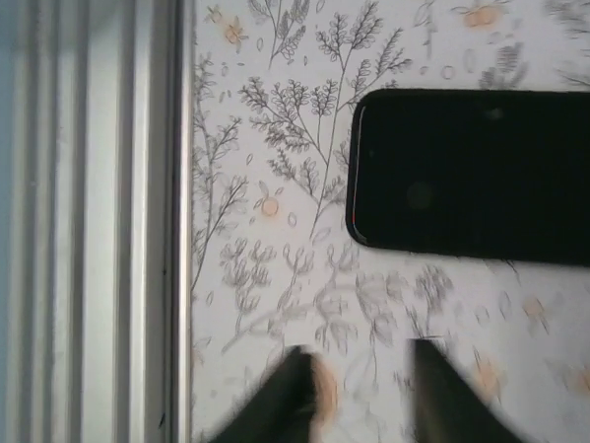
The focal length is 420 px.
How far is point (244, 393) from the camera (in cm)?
21.8
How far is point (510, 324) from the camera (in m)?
0.194
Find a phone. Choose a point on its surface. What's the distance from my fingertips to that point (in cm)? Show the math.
Where the fingertips would meet: pixel (365, 366), depth ≈ 9.5 cm
Phone: pixel (557, 178), depth ≈ 18.5 cm
Forward = object depth - fingertip depth = 18.5 - 9.5 = 9.0 cm
Right of the fingertips ≈ 8.6 cm
Down from the fingertips ≈ -5.1 cm
Total distance = sqrt(forward^2 + right^2 + down^2) = sqrt(9.0^2 + 8.6^2 + (-5.1)^2) = 13.5 cm
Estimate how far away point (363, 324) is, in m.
0.207
